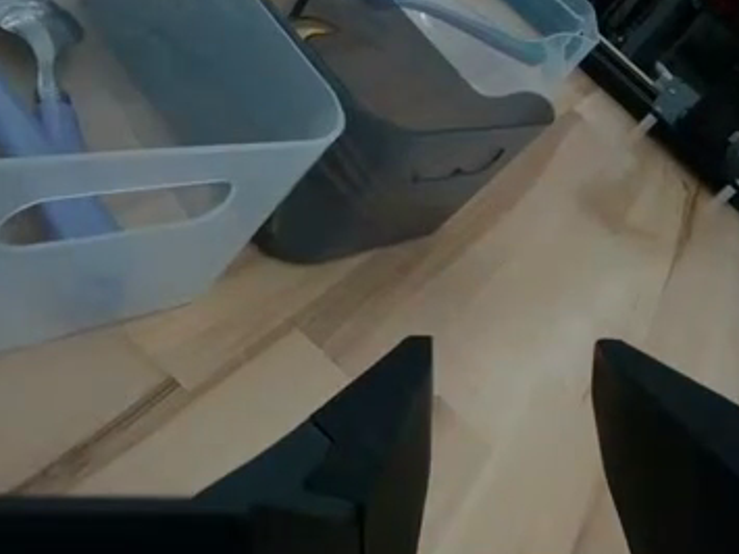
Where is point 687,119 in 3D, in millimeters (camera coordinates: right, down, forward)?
(326, -161, 649)

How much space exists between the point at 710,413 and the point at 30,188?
13.5 cm

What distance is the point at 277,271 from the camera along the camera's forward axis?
0.27m

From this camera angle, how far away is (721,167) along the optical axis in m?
0.64

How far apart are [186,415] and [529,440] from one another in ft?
0.47

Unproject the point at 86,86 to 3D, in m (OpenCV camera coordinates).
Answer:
(-0.113, -0.077, 0.286)

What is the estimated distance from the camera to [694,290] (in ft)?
1.51

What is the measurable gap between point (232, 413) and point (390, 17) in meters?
0.26

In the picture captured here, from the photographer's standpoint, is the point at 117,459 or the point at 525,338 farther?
the point at 525,338

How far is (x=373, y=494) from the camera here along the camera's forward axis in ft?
0.21

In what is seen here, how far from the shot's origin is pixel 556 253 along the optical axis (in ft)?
1.30

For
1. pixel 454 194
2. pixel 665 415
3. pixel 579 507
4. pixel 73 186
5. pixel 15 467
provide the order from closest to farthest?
pixel 665 415 < pixel 73 186 < pixel 15 467 < pixel 579 507 < pixel 454 194

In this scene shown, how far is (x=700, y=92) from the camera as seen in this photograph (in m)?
0.68

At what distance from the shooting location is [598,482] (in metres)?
0.29

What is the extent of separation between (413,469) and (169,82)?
0.24 meters

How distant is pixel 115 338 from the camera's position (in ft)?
0.73

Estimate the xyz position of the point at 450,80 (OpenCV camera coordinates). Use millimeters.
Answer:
(44, -105, 356)

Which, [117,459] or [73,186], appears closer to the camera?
[73,186]

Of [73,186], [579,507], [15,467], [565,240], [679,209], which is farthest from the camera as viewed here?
[679,209]

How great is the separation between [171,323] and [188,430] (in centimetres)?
3.9

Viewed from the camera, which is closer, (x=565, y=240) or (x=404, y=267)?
(x=404, y=267)

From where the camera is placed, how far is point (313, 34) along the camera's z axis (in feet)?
1.22
